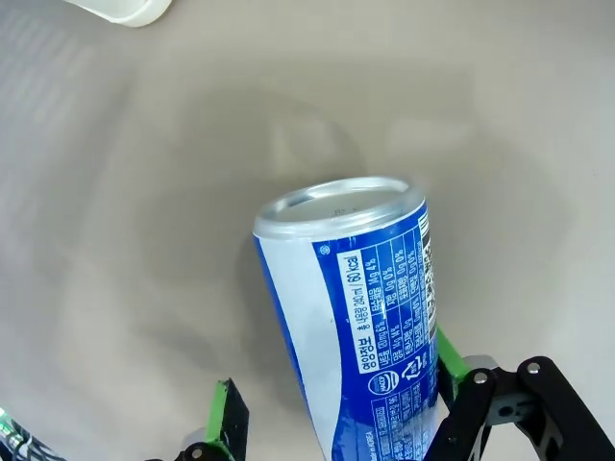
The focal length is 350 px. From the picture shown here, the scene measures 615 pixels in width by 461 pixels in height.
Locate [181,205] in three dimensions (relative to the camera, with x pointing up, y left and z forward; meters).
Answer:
(0.018, 0.054, 0.133)

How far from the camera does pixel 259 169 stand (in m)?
0.125

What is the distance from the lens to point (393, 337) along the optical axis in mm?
94

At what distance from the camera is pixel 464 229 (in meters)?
0.129

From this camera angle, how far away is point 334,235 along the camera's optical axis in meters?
0.084

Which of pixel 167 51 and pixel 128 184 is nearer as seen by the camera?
pixel 167 51

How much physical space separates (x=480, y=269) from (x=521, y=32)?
0.097 m

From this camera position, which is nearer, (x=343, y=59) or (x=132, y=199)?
(x=343, y=59)

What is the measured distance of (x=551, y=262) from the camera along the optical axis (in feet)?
0.420

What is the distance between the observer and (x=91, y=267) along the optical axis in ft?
0.488

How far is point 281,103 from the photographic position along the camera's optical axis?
116mm

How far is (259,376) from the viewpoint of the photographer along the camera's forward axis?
165mm

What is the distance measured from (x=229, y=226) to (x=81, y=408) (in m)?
0.200

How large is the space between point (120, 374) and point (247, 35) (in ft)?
0.625

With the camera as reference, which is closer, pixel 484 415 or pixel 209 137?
pixel 484 415

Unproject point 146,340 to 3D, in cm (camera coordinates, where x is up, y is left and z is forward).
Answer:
(-4.7, 8.7, 16.2)

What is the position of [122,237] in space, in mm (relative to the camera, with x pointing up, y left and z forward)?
(5, 87, 141)

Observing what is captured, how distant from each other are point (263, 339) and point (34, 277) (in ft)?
0.479

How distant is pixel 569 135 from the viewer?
0.104 meters

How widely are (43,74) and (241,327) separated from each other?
15.7 centimetres

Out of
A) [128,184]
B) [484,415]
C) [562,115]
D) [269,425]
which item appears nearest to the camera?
[484,415]

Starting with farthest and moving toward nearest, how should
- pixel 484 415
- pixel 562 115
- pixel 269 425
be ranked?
1. pixel 269 425
2. pixel 562 115
3. pixel 484 415

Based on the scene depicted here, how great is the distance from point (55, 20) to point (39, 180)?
0.266 ft
